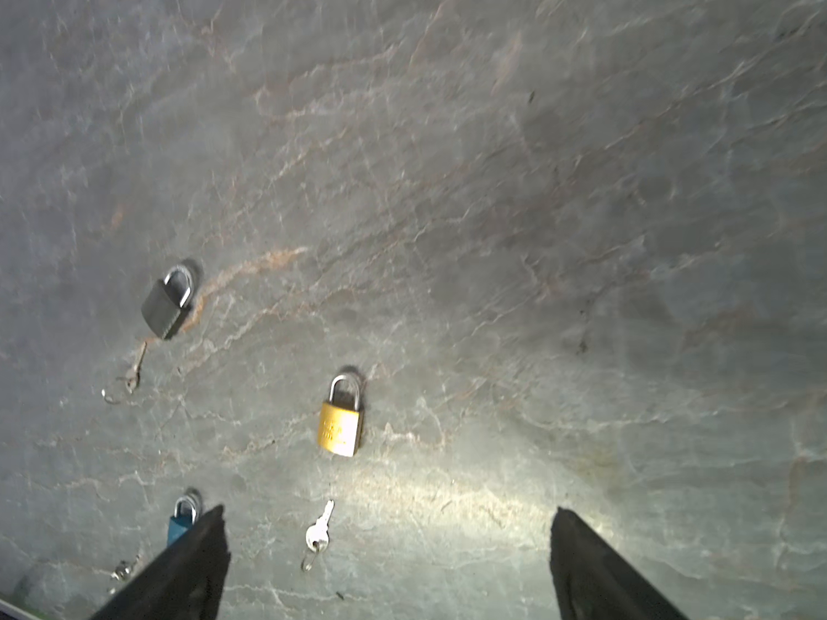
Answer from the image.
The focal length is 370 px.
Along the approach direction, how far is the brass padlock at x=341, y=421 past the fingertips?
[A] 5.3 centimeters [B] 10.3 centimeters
[B]
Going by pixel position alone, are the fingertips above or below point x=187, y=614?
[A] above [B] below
[A]
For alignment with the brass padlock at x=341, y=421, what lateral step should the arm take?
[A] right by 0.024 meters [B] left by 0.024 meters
[B]
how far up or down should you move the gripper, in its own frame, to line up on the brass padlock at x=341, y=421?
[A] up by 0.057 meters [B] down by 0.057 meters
[B]
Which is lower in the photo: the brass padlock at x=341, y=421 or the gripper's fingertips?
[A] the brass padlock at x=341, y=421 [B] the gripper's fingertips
[B]
